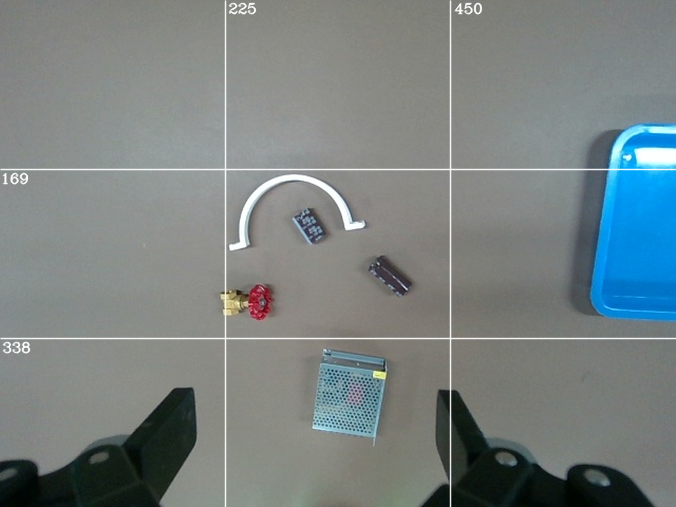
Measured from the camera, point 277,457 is 68.0 cm away.
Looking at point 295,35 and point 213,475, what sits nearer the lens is point 295,35.
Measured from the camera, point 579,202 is 58.0 cm away.
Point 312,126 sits 58.4 cm from the camera.
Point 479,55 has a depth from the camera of 55.4 cm.
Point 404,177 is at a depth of 58.9 cm.
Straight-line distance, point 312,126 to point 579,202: 39.6 cm.
